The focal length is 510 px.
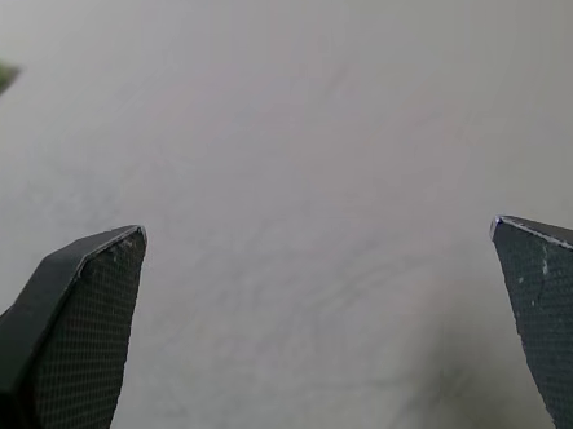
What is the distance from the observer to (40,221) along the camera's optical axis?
0.788ft

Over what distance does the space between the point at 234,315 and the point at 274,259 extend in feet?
0.074

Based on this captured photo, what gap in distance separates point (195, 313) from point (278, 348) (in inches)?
1.31

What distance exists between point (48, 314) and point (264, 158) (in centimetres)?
14.2

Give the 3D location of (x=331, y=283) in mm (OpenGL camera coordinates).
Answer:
(13, -20, -151)

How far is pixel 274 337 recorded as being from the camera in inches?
5.76

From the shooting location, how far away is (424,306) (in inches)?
5.23

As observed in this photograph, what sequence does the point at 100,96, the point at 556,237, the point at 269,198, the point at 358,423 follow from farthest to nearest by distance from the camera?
the point at 100,96 → the point at 269,198 → the point at 358,423 → the point at 556,237

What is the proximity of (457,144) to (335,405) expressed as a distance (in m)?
0.091

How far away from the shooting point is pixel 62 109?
32.1 cm

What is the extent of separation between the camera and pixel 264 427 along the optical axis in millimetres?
130

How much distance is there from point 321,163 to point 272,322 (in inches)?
2.50

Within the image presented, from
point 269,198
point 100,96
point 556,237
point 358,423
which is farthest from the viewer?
point 100,96

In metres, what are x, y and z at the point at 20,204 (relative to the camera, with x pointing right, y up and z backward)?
(-0.138, 0.005, -0.260)

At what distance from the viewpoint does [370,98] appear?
19.7 cm

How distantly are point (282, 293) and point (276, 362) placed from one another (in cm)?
2.2

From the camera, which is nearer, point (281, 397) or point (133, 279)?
point (133, 279)

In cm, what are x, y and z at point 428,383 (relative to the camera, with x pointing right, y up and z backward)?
(3.3, -4.0, -12.0)

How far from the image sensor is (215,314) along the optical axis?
0.159 m

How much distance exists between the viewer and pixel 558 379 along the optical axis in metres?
0.081

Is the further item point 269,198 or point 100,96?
point 100,96

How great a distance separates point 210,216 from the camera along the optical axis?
0.190 m

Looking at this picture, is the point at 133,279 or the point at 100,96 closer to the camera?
the point at 133,279
